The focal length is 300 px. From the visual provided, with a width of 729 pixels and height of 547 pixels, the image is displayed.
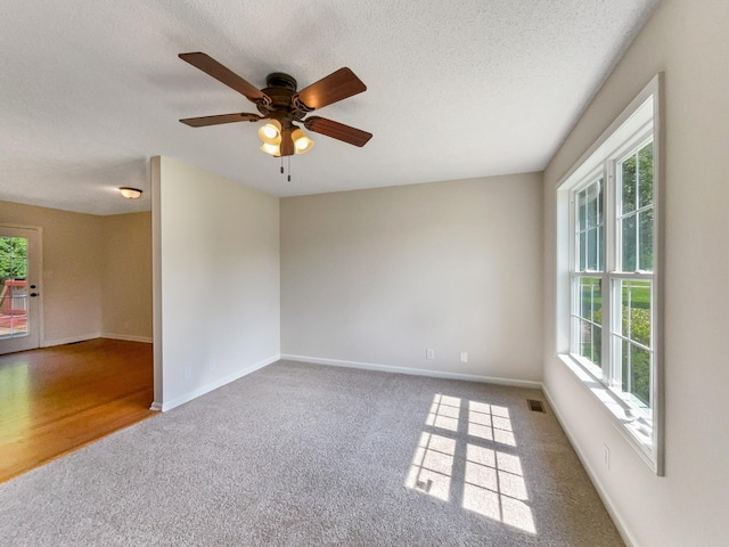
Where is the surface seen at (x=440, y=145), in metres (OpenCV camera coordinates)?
(0.67, -1.13, 2.63)

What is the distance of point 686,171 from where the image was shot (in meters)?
1.09

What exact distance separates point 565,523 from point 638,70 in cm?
230

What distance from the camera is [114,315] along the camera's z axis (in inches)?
233

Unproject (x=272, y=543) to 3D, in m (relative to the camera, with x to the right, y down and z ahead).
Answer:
(-0.45, 1.33, 1.47)

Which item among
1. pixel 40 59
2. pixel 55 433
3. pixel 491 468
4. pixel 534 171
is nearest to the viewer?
pixel 40 59

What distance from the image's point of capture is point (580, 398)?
213 centimetres

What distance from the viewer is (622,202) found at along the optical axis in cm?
179

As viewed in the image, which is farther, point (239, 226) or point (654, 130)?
point (239, 226)

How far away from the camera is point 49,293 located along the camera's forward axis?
5.31 meters

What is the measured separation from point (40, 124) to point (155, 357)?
207 cm

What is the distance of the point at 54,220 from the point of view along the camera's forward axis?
5.32m

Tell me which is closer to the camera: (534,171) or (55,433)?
(55,433)

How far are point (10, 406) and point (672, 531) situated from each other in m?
5.04

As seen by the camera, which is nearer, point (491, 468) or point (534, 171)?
point (491, 468)

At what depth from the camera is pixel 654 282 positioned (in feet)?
4.15

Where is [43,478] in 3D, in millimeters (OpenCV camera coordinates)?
(-2078, 1325, 1931)

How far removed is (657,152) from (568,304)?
5.87 feet

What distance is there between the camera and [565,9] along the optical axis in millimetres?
1271

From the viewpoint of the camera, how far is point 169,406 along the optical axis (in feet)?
9.46

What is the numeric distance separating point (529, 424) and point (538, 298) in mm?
1386

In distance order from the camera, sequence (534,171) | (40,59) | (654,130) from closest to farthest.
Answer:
(654,130) < (40,59) < (534,171)

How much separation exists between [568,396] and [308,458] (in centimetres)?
208
